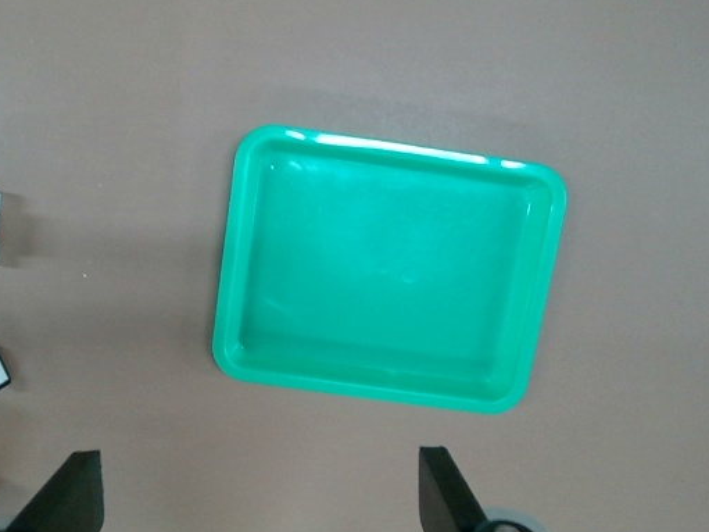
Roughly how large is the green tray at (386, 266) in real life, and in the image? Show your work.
True span: about 33.0 cm
Edge pixels: (225, 247), (546, 294)
Span in the image = sqrt((546 - 225)^2 + (294 - 247)^2) = 324 px
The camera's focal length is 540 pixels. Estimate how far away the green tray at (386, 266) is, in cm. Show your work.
Distance = focal length * true span / span in the image = 540 * 33.0 / 324 = 55.0 cm
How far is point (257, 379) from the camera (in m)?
0.563
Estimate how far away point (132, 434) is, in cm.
60.1
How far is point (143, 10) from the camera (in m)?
0.530
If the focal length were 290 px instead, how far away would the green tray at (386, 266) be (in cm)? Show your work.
Distance = focal length * true span / span in the image = 290 * 33.0 / 324 = 29.5 cm
